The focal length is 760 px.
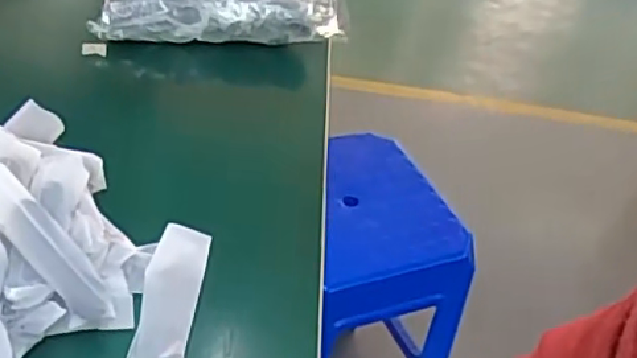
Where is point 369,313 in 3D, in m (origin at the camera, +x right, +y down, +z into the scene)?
(0.069, 0.191, 1.083)

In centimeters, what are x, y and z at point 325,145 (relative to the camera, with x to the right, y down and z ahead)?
(0.8, -5.1, 121.6)

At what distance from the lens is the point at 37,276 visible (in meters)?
0.60

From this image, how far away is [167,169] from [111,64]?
232 millimetres

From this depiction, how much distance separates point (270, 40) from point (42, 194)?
1.557 ft

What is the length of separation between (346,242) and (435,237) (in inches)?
5.46

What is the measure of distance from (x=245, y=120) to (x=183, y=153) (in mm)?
110

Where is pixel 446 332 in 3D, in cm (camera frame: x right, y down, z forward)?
(19.5, 24.1, 121.0)

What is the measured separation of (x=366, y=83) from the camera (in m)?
2.40

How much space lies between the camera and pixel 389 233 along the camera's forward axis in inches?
44.42

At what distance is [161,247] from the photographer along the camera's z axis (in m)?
0.68

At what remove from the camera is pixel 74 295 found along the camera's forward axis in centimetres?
61.3

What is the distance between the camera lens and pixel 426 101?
254.6 centimetres

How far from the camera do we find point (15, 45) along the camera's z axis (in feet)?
3.66

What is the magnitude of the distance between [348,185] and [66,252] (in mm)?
608

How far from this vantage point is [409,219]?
115.4 centimetres

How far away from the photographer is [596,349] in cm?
38.4

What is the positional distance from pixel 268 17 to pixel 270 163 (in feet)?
0.93
